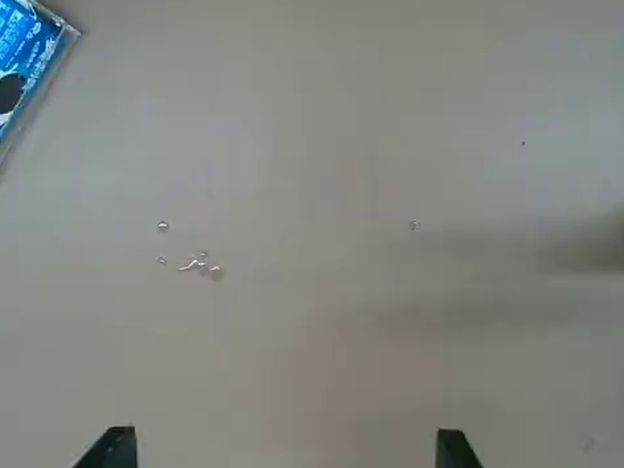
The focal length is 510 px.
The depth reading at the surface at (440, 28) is 60.5 centimetres.
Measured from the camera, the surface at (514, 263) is 62.3 centimetres away.
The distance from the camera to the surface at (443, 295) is 62.4 centimetres.
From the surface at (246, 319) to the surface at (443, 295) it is 24.3 centimetres.
